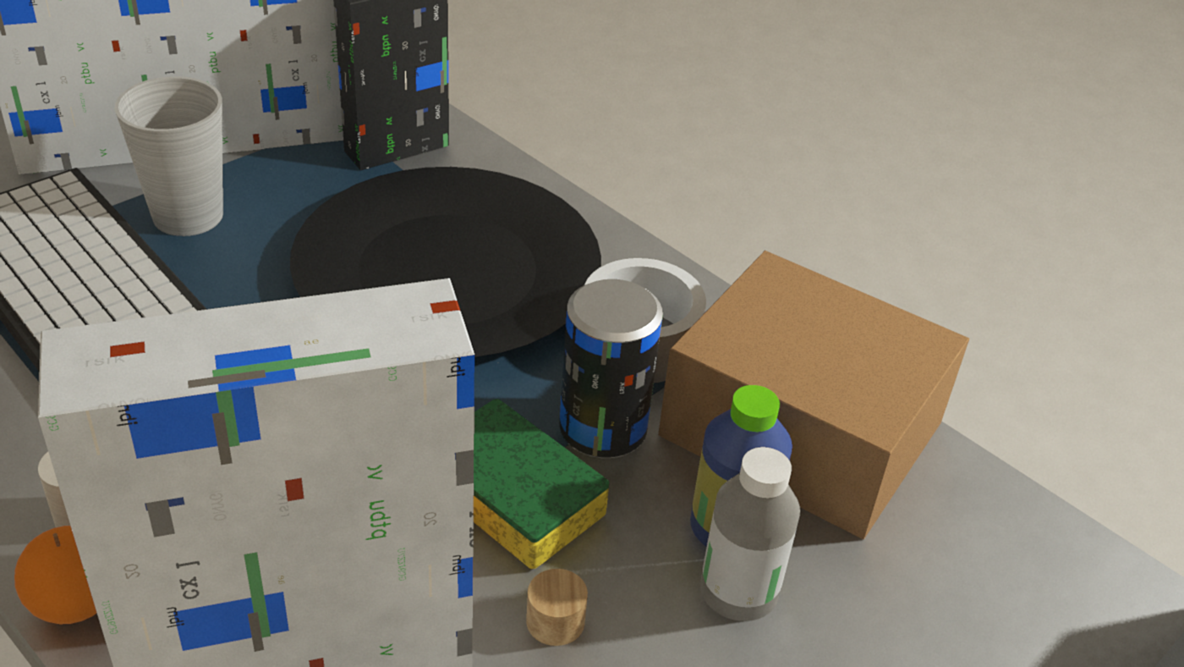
### I need the length of the can seen at <609, 367>.
around 13.1 cm

### Report the depth value at the cup.
That's 106.0 cm.

### Width across the cup, please.
Around 7.2 cm, I'd say.

### Can you estimate how wide the cylinder seen at <556, 607> actually is?
Something like 3.7 cm.

### The cup length?
13.1 cm, roughly.

### Tell me how wide the can seen at <609, 367> is.
Maybe 6.4 cm.

### Depth to the cylinder seen at <556, 607>, please.
Estimated at 82.3 cm.

